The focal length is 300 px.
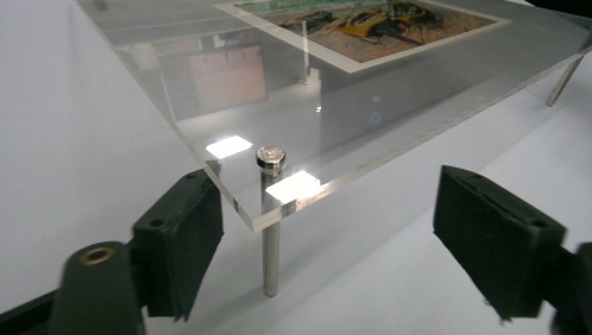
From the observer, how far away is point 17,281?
111mm

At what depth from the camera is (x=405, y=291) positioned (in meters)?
0.134

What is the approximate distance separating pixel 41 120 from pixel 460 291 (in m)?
0.223

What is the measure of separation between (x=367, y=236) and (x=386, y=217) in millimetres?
17

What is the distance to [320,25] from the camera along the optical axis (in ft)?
0.622

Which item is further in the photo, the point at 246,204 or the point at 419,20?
the point at 419,20

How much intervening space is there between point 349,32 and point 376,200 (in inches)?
3.94

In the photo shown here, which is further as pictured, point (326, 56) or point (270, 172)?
point (326, 56)

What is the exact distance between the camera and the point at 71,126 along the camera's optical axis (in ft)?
0.515

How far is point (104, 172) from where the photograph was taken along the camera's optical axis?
0.472ft

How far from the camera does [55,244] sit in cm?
12.0

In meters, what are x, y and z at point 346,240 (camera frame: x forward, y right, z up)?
(0.144, 0.024, -0.035)

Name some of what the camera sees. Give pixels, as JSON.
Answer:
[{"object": "clear acrylic plate", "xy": [231, 90]}]

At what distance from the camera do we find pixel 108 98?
0.567ft

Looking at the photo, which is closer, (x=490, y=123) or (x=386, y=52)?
(x=386, y=52)

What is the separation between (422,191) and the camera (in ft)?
0.561

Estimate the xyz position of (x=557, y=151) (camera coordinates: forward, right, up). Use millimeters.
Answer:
(217, 189, 12)

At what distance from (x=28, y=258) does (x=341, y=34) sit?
0.183 meters
